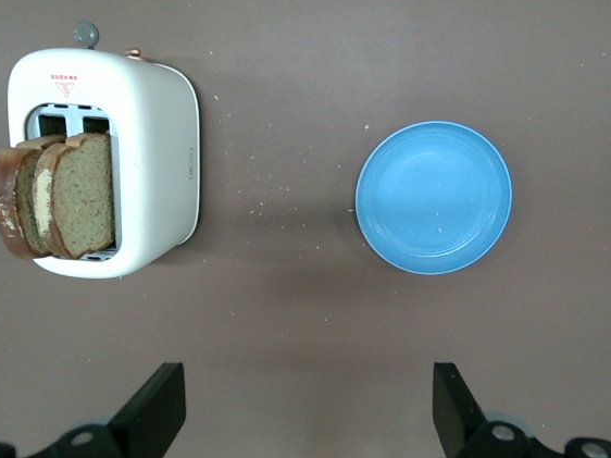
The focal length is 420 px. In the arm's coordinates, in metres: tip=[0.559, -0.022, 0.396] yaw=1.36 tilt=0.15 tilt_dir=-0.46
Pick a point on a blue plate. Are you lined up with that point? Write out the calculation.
Blue plate: pixel (434, 193)
Spot straight below the gripper: (340, 187)
Gap right in the image ≈ 0.122 m
Gap up in the image ≈ -0.008 m
Image right, in the arm's axes = (cos(yaw), sin(yaw)) = (cos(1.36), sin(1.36)) = (0.209, 0.978)
Image up, in the arm's axes = (-sin(yaw), cos(yaw)) = (-0.978, 0.209)
Move = gap right * image right + gap up * image up = 0.122 * (0.209, 0.978) + (-0.008) * (-0.978, 0.209) = (0.033, 0.118) m
Goal = tip + move = (0.559, -0.022) + (0.033, 0.118) = (0.592, 0.096) m
Length of the move = sqrt(0.033^2 + 0.118^2) = 0.123 m
Lined up (within 0.02 m)? 0.123 >= 0.02, so no
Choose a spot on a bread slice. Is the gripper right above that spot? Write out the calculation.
Bread slice: pixel (74, 190)
Spot straight below the gripper: (340, 187)
Gap right in the image ≈ -0.223 m
Gap up in the image ≈ 0.037 m
Image right, in the arm's axes = (cos(yaw), sin(yaw)) = (cos(1.36), sin(1.36)) = (0.209, 0.978)
Image up, in the arm's axes = (-sin(yaw), cos(yaw)) = (-0.978, 0.209)
Move = gap right * image right + gap up * image up = -0.223 * (0.209, 0.978) + 0.037 * (-0.978, 0.209) = (-0.083, -0.210) m
Goal = tip + move = (0.559, -0.022) + (-0.083, -0.210) = (0.476, -0.232) m
Length of the move = sqrt((-0.083)^2 + (-0.210)^2) = 0.226 m
Lined up (within 0.02 m)? 0.226 >= 0.02, so no
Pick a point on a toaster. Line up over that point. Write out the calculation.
Toaster: pixel (64, 91)
Spot straight below the gripper: (340, 187)
Gap right in the image ≈ -0.244 m
Gap up in the image ≈ 0.123 m
Image right, in the arm's axes = (cos(yaw), sin(yaw)) = (cos(1.36), sin(1.36)) = (0.209, 0.978)
Image up, in the arm's axes = (-sin(yaw), cos(yaw)) = (-0.978, 0.209)
Move = gap right * image right + gap up * image up = -0.244 * (0.209, 0.978) + 0.123 * (-0.978, 0.209) = (-0.171, -0.213) m
Goal = tip + move = (0.559, -0.022) + (-0.171, -0.213) = (0.388, -0.235) m
Length of the move = sqrt((-0.171)^2 + (-0.213)^2) = 0.273 m
Lined up before moving (within 0.02 m)? 0.273 >= 0.02, so no
